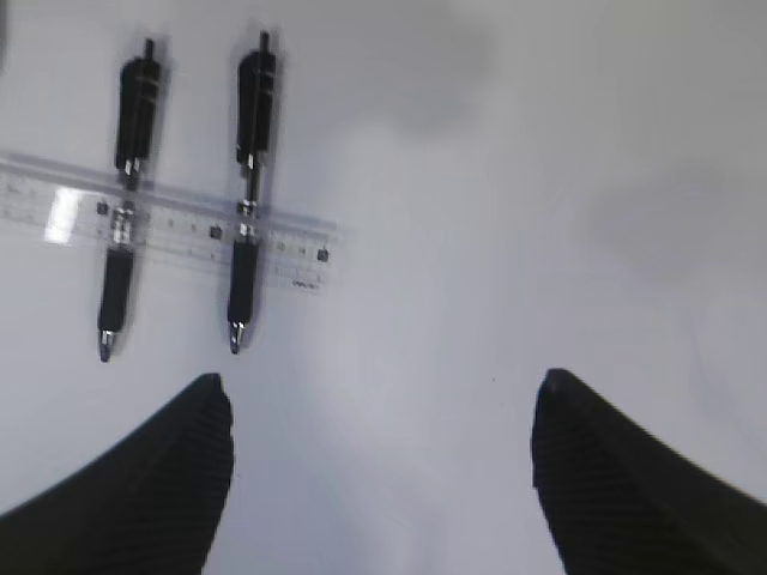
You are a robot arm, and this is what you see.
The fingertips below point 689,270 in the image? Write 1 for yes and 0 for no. 1
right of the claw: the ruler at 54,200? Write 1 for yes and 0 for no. 0
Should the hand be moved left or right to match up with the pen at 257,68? Left
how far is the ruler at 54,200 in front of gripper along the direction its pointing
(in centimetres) Roughly 16.5 cm
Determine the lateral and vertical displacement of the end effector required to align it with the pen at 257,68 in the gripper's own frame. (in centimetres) Left by 5.1 cm / up by 4.4 cm
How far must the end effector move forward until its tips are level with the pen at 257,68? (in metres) Roughly 0.178 m
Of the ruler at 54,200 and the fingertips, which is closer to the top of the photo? The ruler at 54,200
